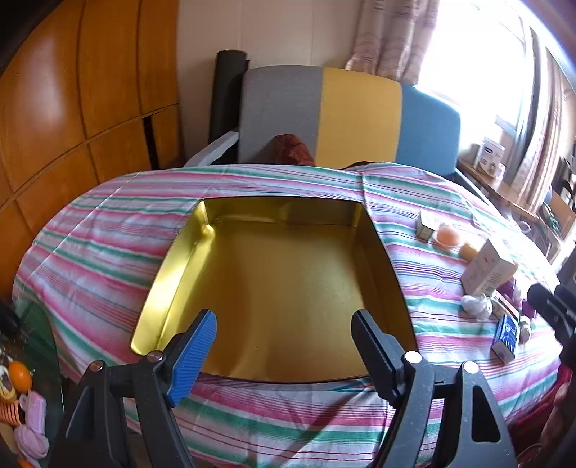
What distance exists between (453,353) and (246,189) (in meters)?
0.500

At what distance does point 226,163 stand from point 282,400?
1091 millimetres

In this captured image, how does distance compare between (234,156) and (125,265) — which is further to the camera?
(234,156)

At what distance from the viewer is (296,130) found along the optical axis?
91.7 centimetres

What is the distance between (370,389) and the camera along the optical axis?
186 millimetres

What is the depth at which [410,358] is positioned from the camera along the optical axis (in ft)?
0.222

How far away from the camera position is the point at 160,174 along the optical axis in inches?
22.08

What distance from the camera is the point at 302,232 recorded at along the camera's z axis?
1.227 feet

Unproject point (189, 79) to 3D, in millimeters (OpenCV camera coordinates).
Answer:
(-588, -1080, 985)

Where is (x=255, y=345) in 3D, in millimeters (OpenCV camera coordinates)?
(-31, 105, 230)

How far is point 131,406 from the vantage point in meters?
0.153

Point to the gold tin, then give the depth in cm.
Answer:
[274,274], 30.6 cm

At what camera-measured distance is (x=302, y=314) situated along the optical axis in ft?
0.853

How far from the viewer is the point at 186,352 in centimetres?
7.4

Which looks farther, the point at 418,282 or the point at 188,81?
the point at 188,81

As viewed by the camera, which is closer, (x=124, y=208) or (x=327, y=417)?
(x=327, y=417)

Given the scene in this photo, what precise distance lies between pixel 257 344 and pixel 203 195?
363mm

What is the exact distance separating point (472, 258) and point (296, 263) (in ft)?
1.217
